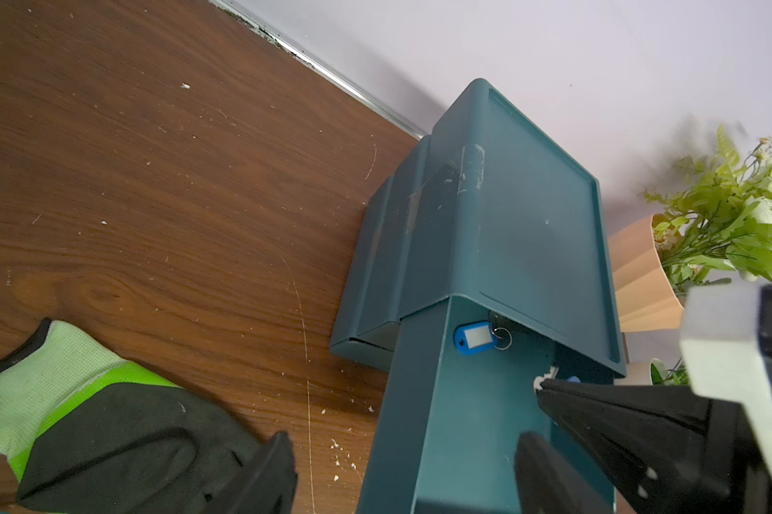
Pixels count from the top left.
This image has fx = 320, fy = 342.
**How far must the fingertips go to be at the blue tag at (474,337)? (Unit: centimetres) Just the number.**
18.7

